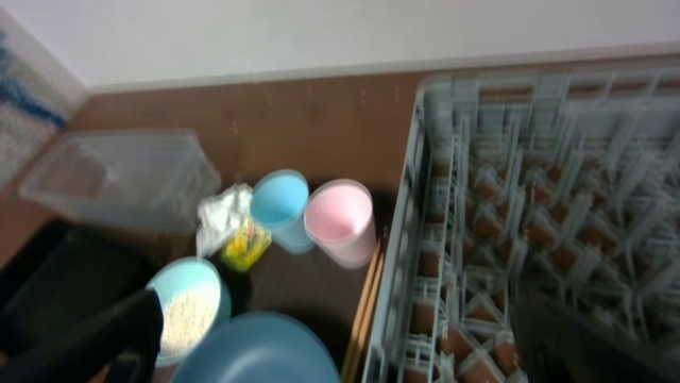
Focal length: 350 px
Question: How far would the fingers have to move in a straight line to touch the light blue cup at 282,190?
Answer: 0.349m.

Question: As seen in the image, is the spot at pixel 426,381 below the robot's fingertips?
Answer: Yes.

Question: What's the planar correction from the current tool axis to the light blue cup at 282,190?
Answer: Left: 0.071m; down: 0.111m.

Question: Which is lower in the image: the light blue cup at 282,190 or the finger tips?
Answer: The finger tips.

